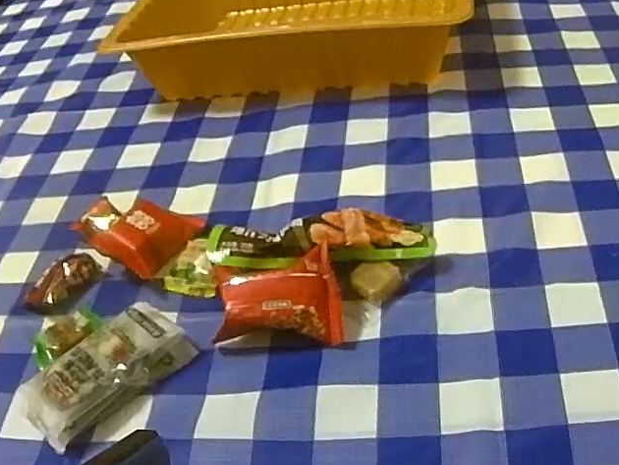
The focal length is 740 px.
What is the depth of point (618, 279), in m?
0.368
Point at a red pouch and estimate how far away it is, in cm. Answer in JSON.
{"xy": [300, 297], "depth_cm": 34.5}
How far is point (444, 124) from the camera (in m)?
0.485
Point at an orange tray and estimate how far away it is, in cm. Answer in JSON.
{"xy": [392, 23], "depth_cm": 46.8}
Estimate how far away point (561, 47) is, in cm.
55.2
